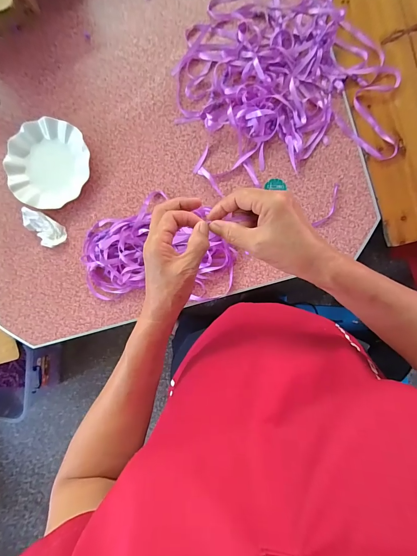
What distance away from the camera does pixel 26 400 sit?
119.9cm

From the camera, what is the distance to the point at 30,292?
65.1 centimetres

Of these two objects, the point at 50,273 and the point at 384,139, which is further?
the point at 50,273

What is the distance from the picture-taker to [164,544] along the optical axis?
16.3cm

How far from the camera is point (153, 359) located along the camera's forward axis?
0.342 m

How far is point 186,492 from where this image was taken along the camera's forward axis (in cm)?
18.3

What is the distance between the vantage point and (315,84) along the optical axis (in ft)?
1.883

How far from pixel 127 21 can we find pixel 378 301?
2.348 feet

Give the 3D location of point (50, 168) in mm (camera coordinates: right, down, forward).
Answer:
(-341, -237, 626)

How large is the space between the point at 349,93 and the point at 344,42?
9.7 cm

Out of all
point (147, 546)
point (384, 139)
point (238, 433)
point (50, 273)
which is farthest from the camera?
point (50, 273)

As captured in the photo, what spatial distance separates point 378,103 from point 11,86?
0.767m

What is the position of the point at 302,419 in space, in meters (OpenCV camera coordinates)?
(0.066, 0.099, 0.208)

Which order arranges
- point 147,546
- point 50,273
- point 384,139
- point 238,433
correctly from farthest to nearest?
point 50,273
point 384,139
point 238,433
point 147,546

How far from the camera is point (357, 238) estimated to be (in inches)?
22.95

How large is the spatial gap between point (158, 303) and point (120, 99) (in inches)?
20.19

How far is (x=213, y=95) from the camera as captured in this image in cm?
58.5

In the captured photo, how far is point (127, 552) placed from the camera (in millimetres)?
166

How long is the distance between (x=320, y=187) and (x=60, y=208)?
1.795 feet

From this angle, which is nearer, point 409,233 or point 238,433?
point 238,433

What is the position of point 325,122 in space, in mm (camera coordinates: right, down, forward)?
(230, -306, 573)

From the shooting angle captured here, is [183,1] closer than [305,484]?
No

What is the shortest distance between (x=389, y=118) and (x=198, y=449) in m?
0.674
